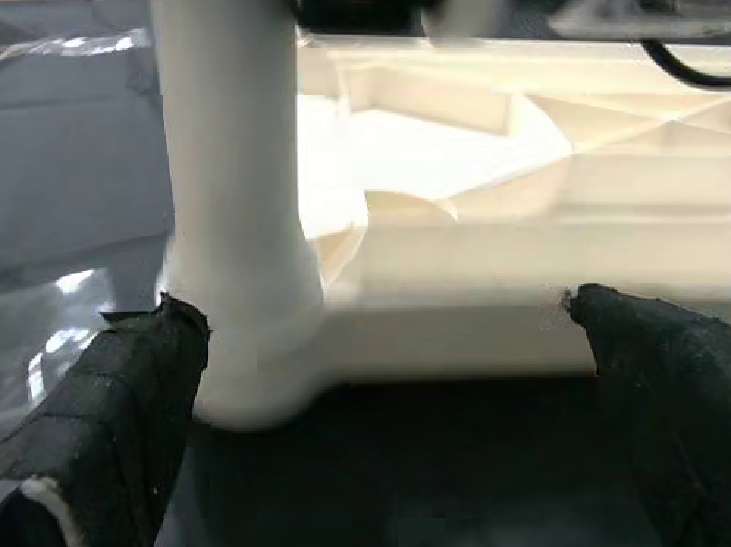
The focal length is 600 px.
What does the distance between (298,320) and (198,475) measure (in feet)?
0.20

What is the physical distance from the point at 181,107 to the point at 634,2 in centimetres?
11.1

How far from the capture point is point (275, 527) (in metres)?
0.18

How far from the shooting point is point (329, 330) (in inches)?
7.91

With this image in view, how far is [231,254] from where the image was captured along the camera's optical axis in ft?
0.58

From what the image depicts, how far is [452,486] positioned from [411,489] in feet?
0.04

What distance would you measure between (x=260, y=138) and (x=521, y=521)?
137mm

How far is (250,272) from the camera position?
17.9 cm

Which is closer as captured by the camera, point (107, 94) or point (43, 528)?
point (43, 528)

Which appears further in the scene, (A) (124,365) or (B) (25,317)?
(B) (25,317)

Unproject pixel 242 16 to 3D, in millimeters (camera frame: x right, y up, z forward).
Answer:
(-28, 58, 134)

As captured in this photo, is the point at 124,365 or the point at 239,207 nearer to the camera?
the point at 124,365

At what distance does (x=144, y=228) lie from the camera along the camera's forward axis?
306 millimetres

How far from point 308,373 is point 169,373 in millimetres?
124

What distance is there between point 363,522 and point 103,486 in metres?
0.14

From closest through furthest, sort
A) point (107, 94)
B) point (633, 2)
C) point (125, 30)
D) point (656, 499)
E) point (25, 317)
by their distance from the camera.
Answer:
point (656, 499) → point (633, 2) → point (25, 317) → point (107, 94) → point (125, 30)

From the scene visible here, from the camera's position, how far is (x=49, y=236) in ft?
0.97

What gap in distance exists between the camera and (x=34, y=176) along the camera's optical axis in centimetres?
34.0

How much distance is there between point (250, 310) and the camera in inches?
7.27

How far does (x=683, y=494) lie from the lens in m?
0.07

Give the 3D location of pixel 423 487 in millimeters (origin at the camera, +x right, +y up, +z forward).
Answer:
(19, -69, 195)

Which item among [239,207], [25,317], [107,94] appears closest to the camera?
[239,207]

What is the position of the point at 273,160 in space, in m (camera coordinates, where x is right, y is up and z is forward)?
(-0.025, 0.031, 0.164)
